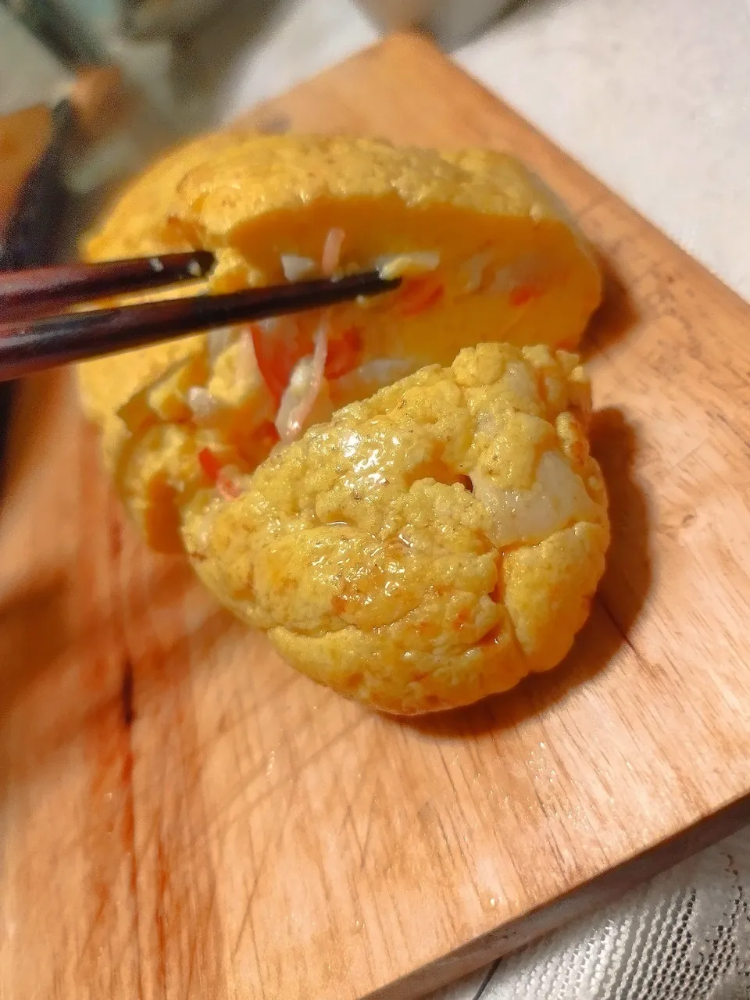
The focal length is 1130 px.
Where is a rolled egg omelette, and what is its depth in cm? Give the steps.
Pixel: (367, 412)
Edges: (255, 136), (483, 696)
Apparent size = √((483 - 255)² + (696 - 136)²) = 605 px
Physical size ≈ 11.0 cm
Distance from the camera = focal length · physical size / apparent size = 1130 · 11.0 / 605 = 20.5 cm
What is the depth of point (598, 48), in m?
0.293
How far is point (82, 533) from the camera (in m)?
0.271
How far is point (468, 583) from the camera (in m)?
0.185
